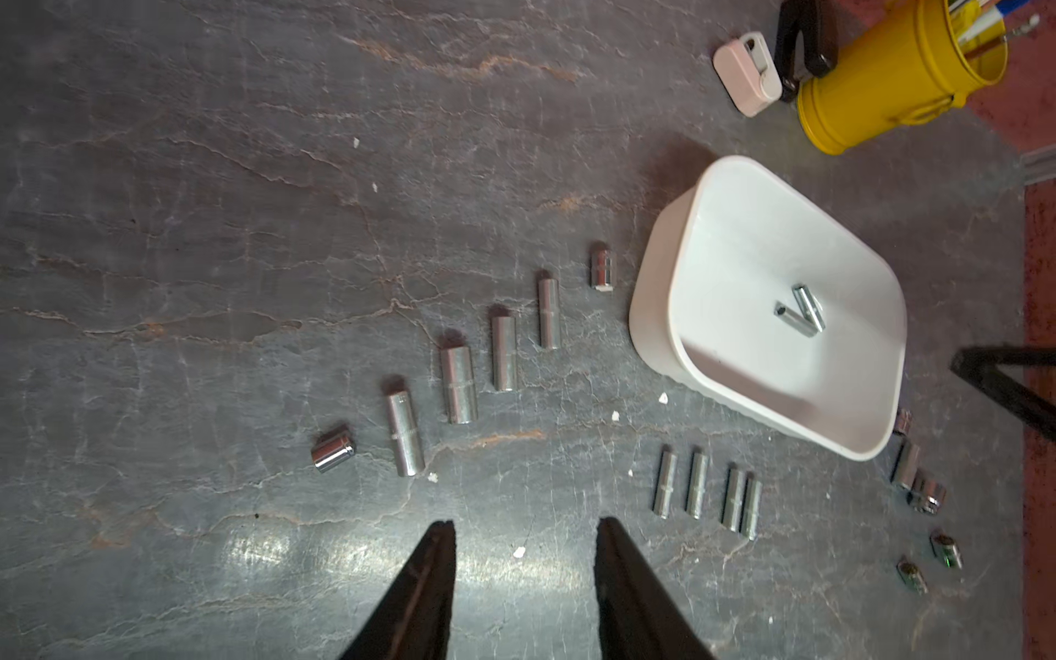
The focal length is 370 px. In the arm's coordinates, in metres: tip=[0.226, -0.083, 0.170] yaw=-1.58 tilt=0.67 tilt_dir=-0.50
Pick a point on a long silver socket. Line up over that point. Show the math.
Long silver socket: pixel (456, 365)
Going straight down, the gripper lands at: (438, 434)
Offset right in the image: about 0.009 m
Offset up in the image: about 0.043 m
Image right, in the arm's axes = (cos(yaw), sin(yaw)) = (cos(-1.58), sin(-1.58)) = (-0.009, -1.000)
Image up, in the arm's axes = (-sin(yaw), cos(yaw)) = (1.000, -0.009)
Move = offset right * image right + offset up * image up = 0.009 * (-0.009, -1.000) + 0.043 * (1.000, -0.009) = (0.043, -0.009) m
New position = tip + move = (0.226, -0.083) + (0.043, -0.009) = (0.269, -0.092) m
Distance to move = sqrt(0.043^2 + (-0.009)^2) = 0.044 m
Lined up before the move (within 0.02 m)? 0.044 >= 0.02, so no
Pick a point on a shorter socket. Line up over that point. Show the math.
Shorter socket: pixel (735, 484)
Going straight down, the gripper lands at: (438, 434)
Offset right in the image: about 0.250 m
Offset up in the image: about -0.053 m
Image right, in the arm's axes = (cos(yaw), sin(yaw)) = (cos(-1.58), sin(-1.58)) = (-0.009, -1.000)
Image up, in the arm's axes = (-sin(yaw), cos(yaw)) = (1.000, -0.009)
Move = offset right * image right + offset up * image up = 0.250 * (-0.009, -1.000) + (-0.053) * (1.000, -0.009) = (-0.055, -0.250) m
New position = tip + move = (0.226, -0.083) + (-0.055, -0.250) = (0.171, -0.333) m
Distance to move = sqrt((-0.055)^2 + (-0.250)^2) = 0.256 m
Lined up before the move (within 0.02 m)? 0.256 >= 0.02, so no
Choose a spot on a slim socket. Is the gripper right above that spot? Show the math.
Slim socket: pixel (548, 285)
Going straight down, the gripper lands at: (438, 434)
Offset right in the image: about 0.074 m
Offset up in the image: about 0.098 m
Image right, in the arm's axes = (cos(yaw), sin(yaw)) = (cos(-1.58), sin(-1.58)) = (-0.009, -1.000)
Image up, in the arm's axes = (-sin(yaw), cos(yaw)) = (1.000, -0.009)
Move = offset right * image right + offset up * image up = 0.074 * (-0.009, -1.000) + 0.098 * (1.000, -0.009) = (0.097, -0.075) m
New position = tip + move = (0.226, -0.083) + (0.097, -0.075) = (0.323, -0.158) m
Distance to move = sqrt(0.097^2 + (-0.075)^2) = 0.123 m
Lined up (within 0.02 m)? 0.123 >= 0.02, so no
